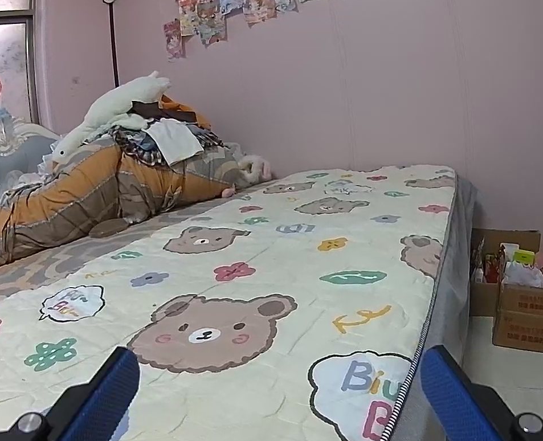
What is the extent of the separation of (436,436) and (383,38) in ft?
5.529

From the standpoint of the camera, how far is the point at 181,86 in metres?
2.188

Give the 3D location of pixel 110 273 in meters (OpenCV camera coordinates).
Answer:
(-0.377, 0.117, 0.753)

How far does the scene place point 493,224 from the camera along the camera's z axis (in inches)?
57.68

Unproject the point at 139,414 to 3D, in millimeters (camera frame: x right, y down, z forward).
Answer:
(-136, 194, 298)

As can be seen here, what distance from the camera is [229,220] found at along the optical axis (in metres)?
1.093

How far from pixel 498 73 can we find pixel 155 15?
7.240 feet

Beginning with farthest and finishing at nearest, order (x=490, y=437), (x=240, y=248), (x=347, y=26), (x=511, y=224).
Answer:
(x=347, y=26) → (x=511, y=224) → (x=240, y=248) → (x=490, y=437)

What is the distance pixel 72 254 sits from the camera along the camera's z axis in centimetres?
106.8

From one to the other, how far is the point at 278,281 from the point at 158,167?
1.063 m

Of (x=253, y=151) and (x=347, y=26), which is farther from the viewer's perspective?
(x=253, y=151)

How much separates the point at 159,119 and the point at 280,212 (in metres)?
0.956

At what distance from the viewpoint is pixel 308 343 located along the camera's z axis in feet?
1.288

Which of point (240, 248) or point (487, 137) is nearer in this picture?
point (240, 248)

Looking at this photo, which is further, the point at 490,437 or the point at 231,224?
the point at 231,224

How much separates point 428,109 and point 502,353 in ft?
3.688

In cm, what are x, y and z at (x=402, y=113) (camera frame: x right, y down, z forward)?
(62.7, -52.7, 156.2)

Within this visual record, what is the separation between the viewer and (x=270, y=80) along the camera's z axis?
186.1 cm

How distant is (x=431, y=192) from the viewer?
1082mm

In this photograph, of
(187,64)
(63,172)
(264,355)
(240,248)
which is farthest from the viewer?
(187,64)

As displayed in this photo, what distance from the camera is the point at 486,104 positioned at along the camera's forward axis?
52.35 inches

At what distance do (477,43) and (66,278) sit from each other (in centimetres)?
180.6

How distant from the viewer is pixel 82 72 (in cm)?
221.1
